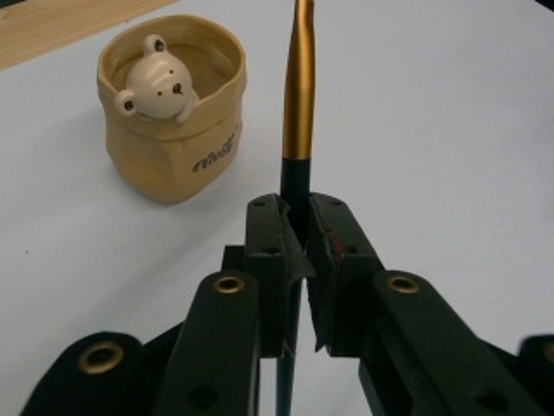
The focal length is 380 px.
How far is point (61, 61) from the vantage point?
280 millimetres

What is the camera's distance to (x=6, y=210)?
216 mm

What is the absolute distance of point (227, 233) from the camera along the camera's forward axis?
233 mm

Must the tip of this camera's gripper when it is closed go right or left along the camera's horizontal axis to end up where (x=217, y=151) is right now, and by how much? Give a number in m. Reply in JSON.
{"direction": "left", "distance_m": 0.038}

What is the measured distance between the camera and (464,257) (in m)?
0.254

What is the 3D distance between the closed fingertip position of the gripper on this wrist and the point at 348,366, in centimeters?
12.6

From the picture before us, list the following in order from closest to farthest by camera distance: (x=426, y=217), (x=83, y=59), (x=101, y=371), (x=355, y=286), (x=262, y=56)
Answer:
(x=101, y=371) < (x=355, y=286) < (x=426, y=217) < (x=83, y=59) < (x=262, y=56)

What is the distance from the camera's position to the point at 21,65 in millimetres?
272

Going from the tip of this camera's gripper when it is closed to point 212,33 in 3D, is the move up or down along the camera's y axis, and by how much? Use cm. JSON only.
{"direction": "up", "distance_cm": 10.6}

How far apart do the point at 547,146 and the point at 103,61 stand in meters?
0.340

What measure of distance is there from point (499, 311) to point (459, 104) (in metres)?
0.177

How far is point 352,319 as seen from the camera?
0.081 m

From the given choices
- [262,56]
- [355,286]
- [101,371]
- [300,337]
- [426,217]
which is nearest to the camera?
[101,371]

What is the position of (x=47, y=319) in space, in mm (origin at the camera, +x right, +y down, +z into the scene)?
(-121, 59, 191)

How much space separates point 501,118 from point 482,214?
0.349 ft

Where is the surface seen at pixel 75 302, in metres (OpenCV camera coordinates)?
(-0.110, 0.051, 0.197)

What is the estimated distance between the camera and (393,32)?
1.195 feet

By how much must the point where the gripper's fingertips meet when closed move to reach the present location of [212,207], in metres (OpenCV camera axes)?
(-0.045, -0.008, 0.127)

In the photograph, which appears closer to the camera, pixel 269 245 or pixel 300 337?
pixel 269 245

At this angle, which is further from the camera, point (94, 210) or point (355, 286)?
point (94, 210)

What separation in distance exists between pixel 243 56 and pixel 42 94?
0.541 ft

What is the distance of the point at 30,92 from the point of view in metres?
0.261

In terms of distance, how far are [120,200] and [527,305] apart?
0.265 meters

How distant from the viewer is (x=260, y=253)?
0.254 ft

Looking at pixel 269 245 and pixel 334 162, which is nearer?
pixel 269 245

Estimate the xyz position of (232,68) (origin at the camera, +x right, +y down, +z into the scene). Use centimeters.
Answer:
(-2.6, -8.0, 21.4)

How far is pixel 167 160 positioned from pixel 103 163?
7.2 cm
